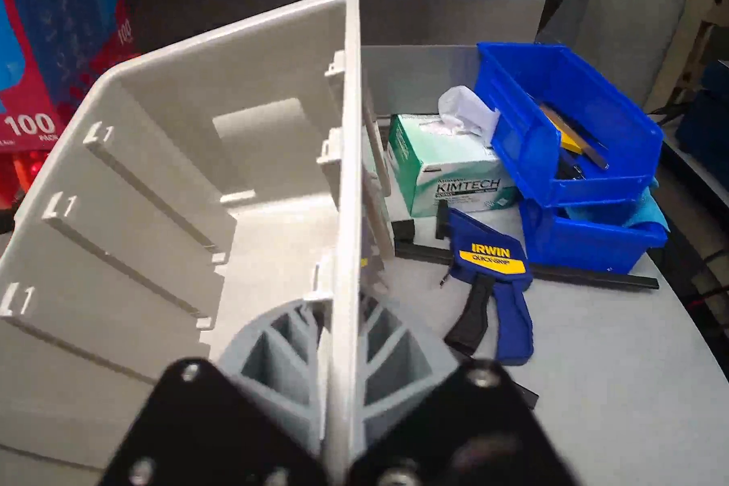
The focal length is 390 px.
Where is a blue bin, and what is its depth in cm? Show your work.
Pixel: (530, 130)
Edges: (497, 124), (659, 130)
Size in the image = √((659 - 497)² + (130 - 124)²) = 162 px
True size ≈ 13.8 cm
Distance = focal length · true size / size in the image = 390 · 13.8 / 162 = 33.2 cm
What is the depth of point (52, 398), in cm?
13.2
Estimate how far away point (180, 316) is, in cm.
20.6
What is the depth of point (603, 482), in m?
0.231
